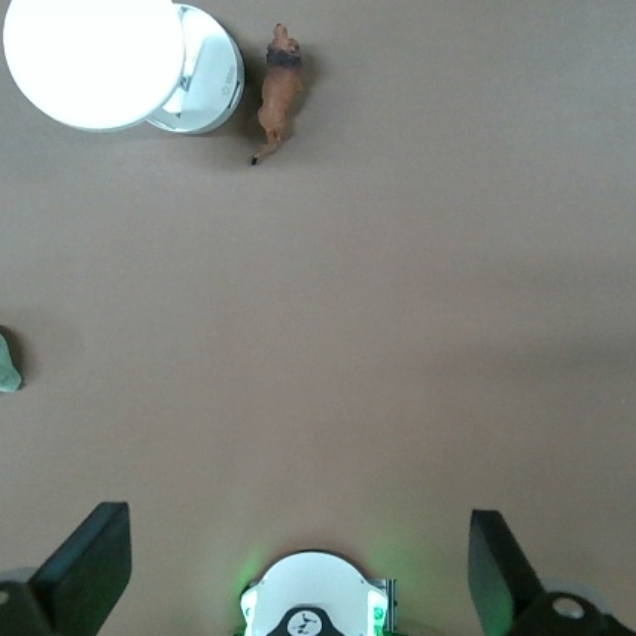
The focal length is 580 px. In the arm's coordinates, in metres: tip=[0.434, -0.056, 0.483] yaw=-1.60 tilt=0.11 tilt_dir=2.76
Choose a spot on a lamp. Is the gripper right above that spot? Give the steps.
Lamp: at (96, 42)
Spot straight below the gripper: (345, 294)
Gap right in the image ≈ -0.156 m
Gap up in the image ≈ 0.206 m
Image right, in the arm's axes = (cos(yaw), sin(yaw)) = (cos(-1.60), sin(-1.60)) = (-0.029, -1.000)
Image up, in the arm's axes = (-sin(yaw), cos(yaw)) = (1.000, -0.029)
Move = gap right * image right + gap up * image up = -0.156 * (-0.029, -1.000) + 0.206 * (1.000, -0.029) = (0.211, 0.150) m
New position = tip + move = (0.434, -0.056) + (0.211, 0.150) = (0.645, 0.094) m
Length of the move = sqrt(0.211^2 + 0.150^2) = 0.259 m
Lined up (within 0.02 m)? 0.259 >= 0.02, so no
